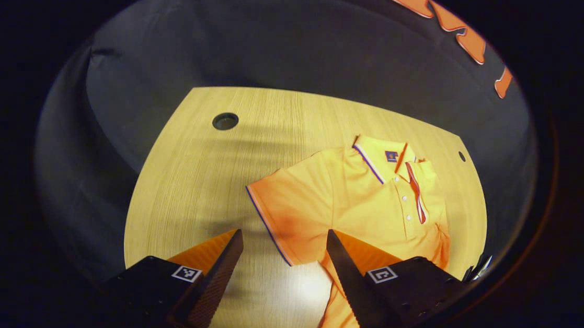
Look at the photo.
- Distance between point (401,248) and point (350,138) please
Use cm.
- 28.6 cm
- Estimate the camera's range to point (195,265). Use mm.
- 73 mm
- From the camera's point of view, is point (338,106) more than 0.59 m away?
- no
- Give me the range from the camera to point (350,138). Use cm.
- 35.7 cm
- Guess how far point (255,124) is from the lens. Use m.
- 0.338 m
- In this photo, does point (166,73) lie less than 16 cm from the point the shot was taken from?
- no
